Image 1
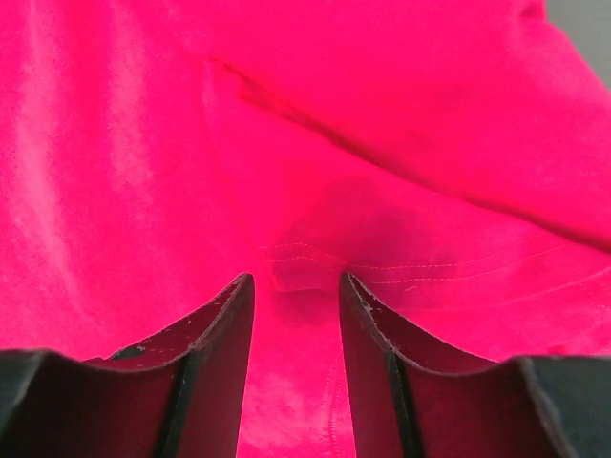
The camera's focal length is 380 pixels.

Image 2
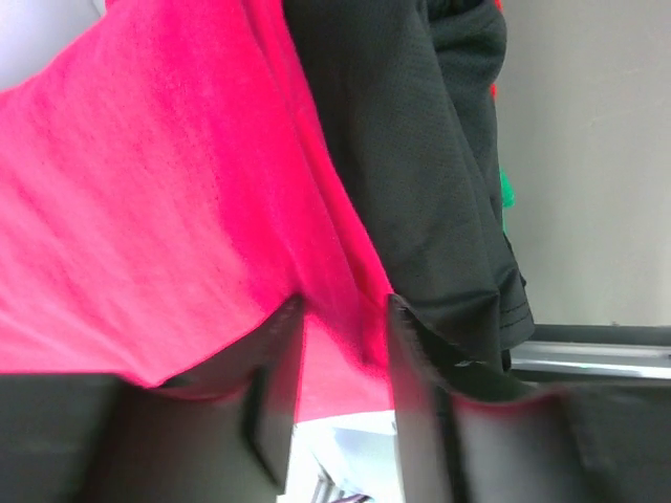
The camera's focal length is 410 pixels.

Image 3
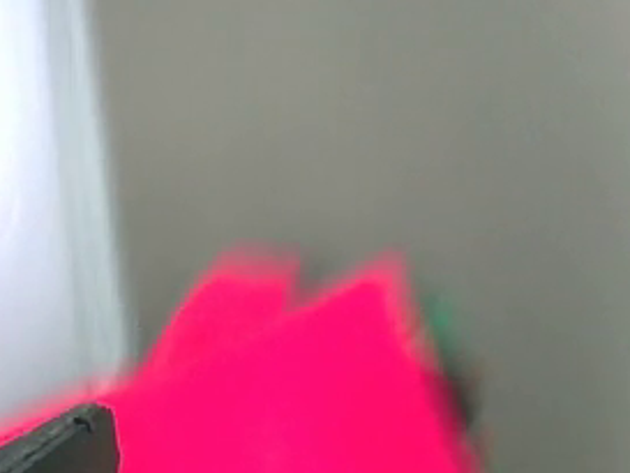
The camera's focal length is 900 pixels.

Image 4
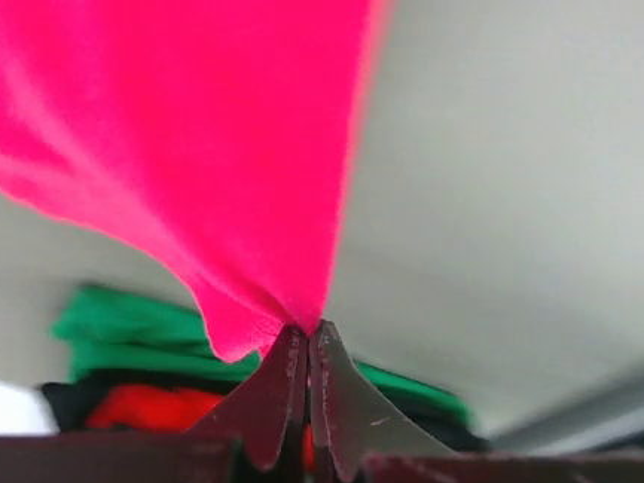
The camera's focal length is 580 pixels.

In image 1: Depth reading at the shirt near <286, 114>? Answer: Approximately 0.145 m
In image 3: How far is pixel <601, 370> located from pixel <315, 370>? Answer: Approximately 0.147 m
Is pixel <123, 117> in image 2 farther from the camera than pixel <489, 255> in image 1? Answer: No
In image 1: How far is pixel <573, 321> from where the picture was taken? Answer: Approximately 0.165 m
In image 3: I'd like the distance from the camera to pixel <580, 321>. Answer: Approximately 0.430 m
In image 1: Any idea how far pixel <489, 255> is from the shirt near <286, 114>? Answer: Approximately 0.102 m
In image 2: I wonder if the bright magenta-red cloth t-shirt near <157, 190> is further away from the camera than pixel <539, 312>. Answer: No
